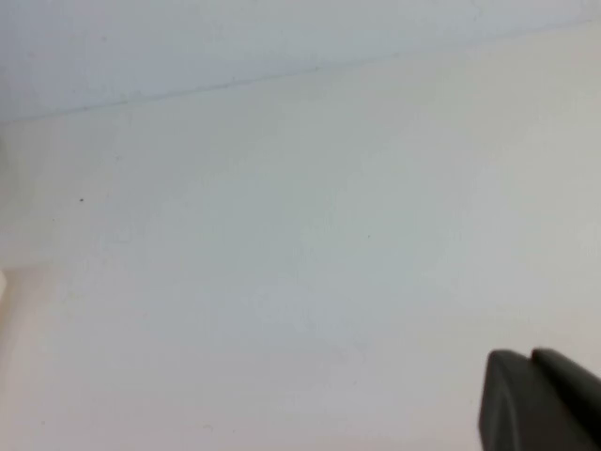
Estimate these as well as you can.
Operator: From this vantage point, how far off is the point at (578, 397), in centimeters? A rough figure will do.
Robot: Approximately 9 cm.
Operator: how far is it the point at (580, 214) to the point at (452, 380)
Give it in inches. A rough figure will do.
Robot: That's roughly 6 in.
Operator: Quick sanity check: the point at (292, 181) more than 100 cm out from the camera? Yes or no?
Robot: no
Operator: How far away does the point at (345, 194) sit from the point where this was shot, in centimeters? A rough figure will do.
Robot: I'd estimate 43 cm.
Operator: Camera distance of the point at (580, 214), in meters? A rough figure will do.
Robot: Maybe 0.38 m.
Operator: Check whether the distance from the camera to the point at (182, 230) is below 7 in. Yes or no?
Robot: no
